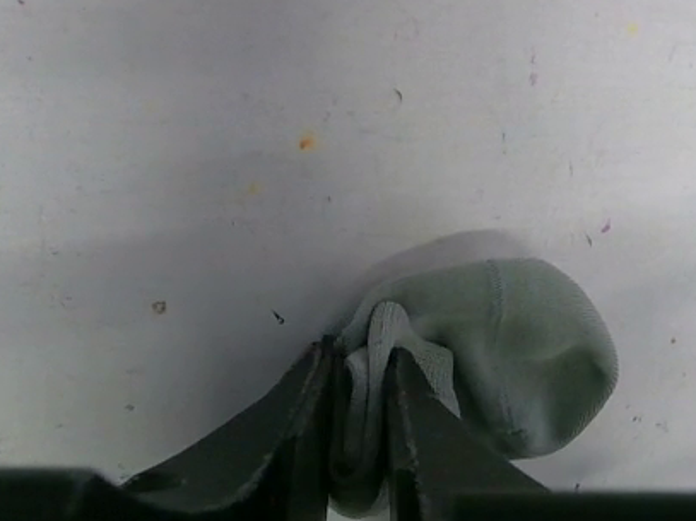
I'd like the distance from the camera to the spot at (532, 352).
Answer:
Approximately 6.4 inches
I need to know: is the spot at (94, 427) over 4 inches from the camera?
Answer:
Yep
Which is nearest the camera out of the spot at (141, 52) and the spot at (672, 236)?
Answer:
The spot at (141, 52)
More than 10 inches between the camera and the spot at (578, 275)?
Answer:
Nope
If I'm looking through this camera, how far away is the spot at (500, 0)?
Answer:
Approximately 5.6 inches
